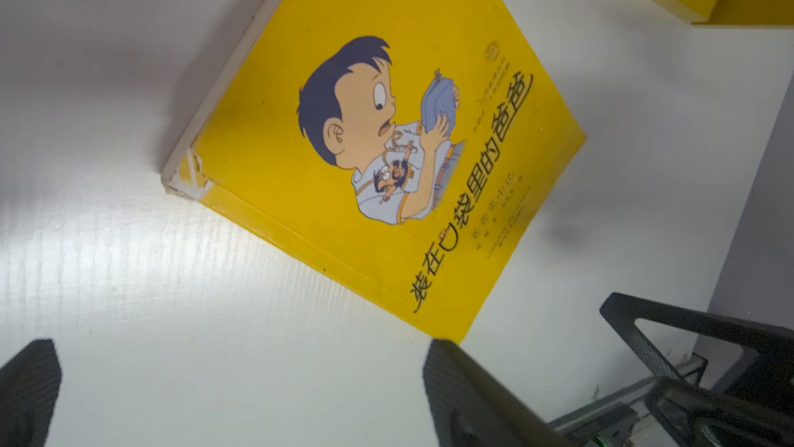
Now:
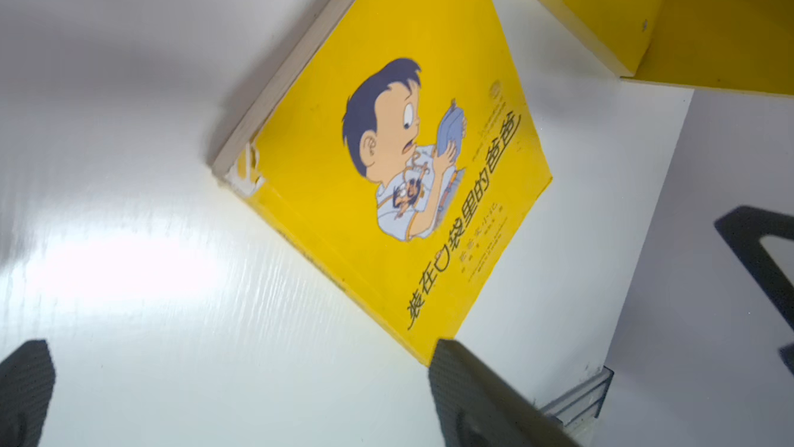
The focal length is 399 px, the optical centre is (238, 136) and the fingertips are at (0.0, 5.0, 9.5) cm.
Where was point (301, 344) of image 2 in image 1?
[291, 328]
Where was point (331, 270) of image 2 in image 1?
[309, 261]
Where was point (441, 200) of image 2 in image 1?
[437, 178]
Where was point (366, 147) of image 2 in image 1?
[331, 135]
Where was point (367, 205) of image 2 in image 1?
[343, 193]
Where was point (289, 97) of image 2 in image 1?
[227, 98]
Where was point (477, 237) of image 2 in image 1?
[492, 211]
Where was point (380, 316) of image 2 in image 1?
[377, 302]
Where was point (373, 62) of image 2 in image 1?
[325, 47]
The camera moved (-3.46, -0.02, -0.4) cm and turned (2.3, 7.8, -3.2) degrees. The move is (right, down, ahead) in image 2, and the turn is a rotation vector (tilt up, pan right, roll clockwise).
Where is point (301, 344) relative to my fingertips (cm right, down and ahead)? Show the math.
Match in image 1: (291, 328)
Lens distortion: small
With the camera's turn undone = (291, 328) rotated by (-2.3, -7.8, 3.2) degrees = (226, 348)
Parallax in x = 226 - 301 = -75 px
Pixels from centre = 226 - 238 = -12 px
Depth = (focal length * move right - pixels from centre * move ahead) / parallax = (399 * (-3.46) - (-12) * (-0.4)) / (-75) = (-1380.54 - 4.8) / (-75) = -1385.34 / (-75) = 18.5 cm
Right of the camera: about 2.9 cm
Down from the camera: about 9.0 cm
From the fingertips = (right, down, depth) - fingertips = (2.9, 9.0, 18.5) - (0.0, 5.0, 9.5) = (2.9, 4.0, 9.0) cm
Is that point where the fingertips would close? no
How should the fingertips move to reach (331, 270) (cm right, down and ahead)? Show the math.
Match in image 1: (309, 261)
Lens distortion: small
With the camera's turn undone = (309, 261) rotated by (-2.3, -7.8, 3.2) degrees = (247, 279)
Parallax in x = 247 - 331 = -84 px
Pixels from centre = 247 - 238 = 9 px
Depth = (focal length * move right - pixels from centre * move ahead) / parallax = (399 * (-3.46) - 9 * (-0.4)) / (-84) = (-1380.54 - (-3.6)) / (-84) = -1376.94 / (-84) = 16.4 cm
Right of the camera: about 3.8 cm
Down from the camera: about 5.2 cm
From the fingertips = (right, down, depth) - fingertips = (3.8, 5.2, 16.4) - (0.0, 5.0, 9.5) = (3.8, 0.2, 6.9) cm
Is that point where the fingertips would close? no
